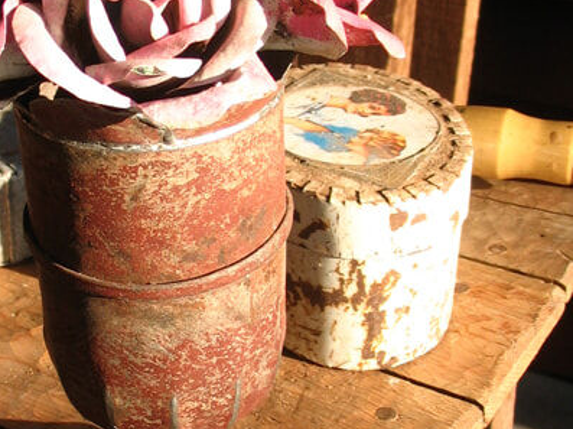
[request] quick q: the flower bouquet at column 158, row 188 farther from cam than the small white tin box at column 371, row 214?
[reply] no
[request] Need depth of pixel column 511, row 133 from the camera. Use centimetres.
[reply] 85 centimetres
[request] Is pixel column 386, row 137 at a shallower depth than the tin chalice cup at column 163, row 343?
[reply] no
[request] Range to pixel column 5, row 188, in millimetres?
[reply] 811 millimetres
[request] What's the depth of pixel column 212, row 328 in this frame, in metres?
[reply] 0.59 metres
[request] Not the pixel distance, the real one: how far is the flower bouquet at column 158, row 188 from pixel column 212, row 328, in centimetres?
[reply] 6 centimetres
